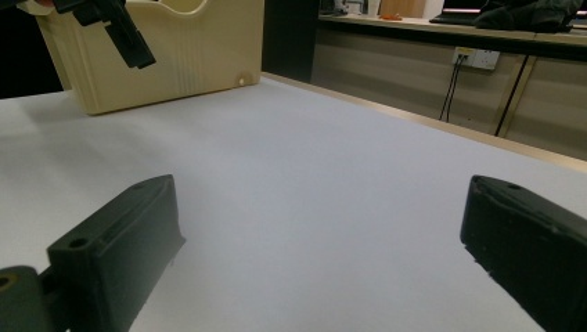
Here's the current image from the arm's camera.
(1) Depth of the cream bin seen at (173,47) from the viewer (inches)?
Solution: I'd estimate 18.7 in.
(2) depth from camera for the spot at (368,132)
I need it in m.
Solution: Around 0.419 m.
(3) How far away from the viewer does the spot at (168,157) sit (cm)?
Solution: Estimated at 34.4 cm.
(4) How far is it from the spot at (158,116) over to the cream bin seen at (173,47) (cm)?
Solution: My estimate is 11.7 cm.
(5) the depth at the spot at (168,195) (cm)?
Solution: 7.9 cm, roughly.
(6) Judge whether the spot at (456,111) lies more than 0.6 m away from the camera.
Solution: yes
